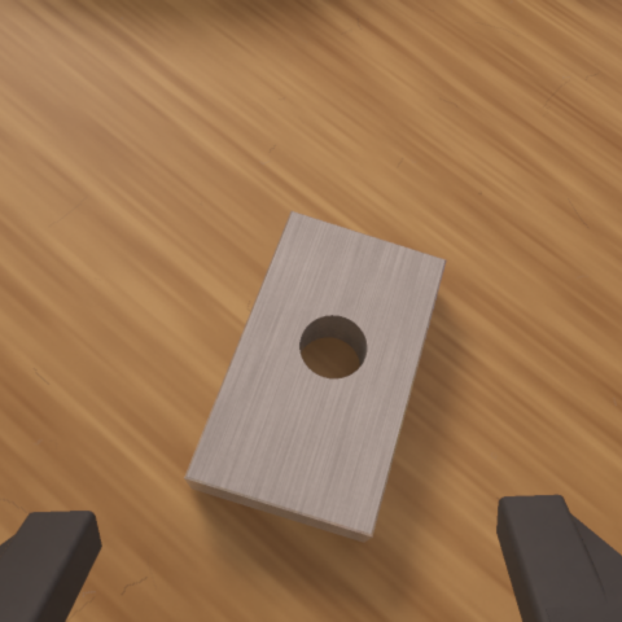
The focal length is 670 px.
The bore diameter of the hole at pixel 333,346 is 0.017 m.
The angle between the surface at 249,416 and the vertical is 90 deg.
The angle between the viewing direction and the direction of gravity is 24 deg.
